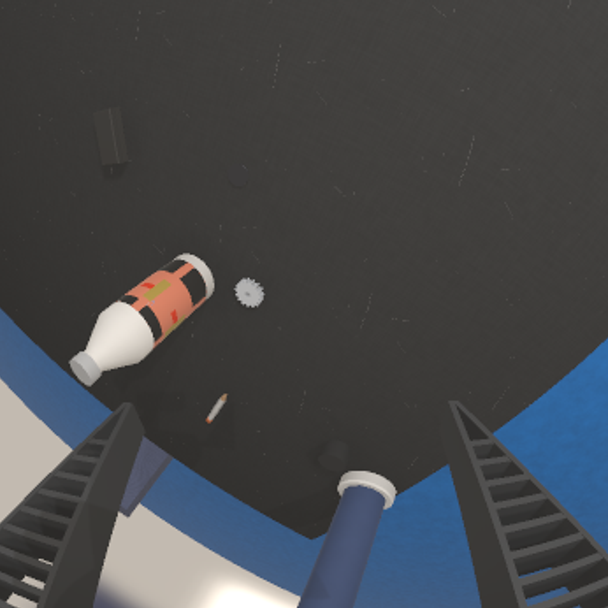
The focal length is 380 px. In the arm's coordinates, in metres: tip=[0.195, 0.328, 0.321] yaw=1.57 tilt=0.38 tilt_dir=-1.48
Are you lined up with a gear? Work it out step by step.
Gear: pixel (250, 292)
Going straight down, the gripper lands at: (407, 203)
Gap right in the image ≈ -0.157 m
Gap up in the image ≈ -0.114 m
Image right, in the arm's axes = (cos(yaw), sin(yaw)) = (cos(1.57), sin(1.57)) = (0.001, 1.000)
Image up, in the arm's axes = (-sin(yaw), cos(yaw)) = (-1.000, 0.001)
Move = gap right * image right + gap up * image up = -0.157 * (0.001, 1.000) + (-0.114) * (-1.000, 0.001) = (0.114, -0.157) m
Goal = tip + move = (0.195, 0.328) + (0.114, -0.157) = (0.309, 0.171) m
Distance to move = sqrt(0.114^2 + (-0.157)^2) = 0.194 m
Lined up (within 0.02 m)? 0.194 >= 0.02, so no
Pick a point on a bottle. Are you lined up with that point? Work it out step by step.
Bottle: pixel (144, 317)
Going straight down, the gripper lands at: (407, 203)
Gap right in the image ≈ -0.216 m
Gap up in the image ≈ -0.095 m
Image right, in the arm's axes = (cos(yaw), sin(yaw)) = (cos(1.57), sin(1.57)) = (0.001, 1.000)
Image up, in the arm's axes = (-sin(yaw), cos(yaw)) = (-1.000, 0.001)
Move = gap right * image right + gap up * image up = -0.216 * (0.001, 1.000) + (-0.095) * (-1.000, 0.001) = (0.095, -0.216) m
Goal = tip + move = (0.195, 0.328) + (0.095, -0.216) = (0.290, 0.112) m
Distance to move = sqrt(0.095^2 + (-0.216)^2) = 0.236 m
Lined up (within 0.02 m)? 0.236 >= 0.02, so no
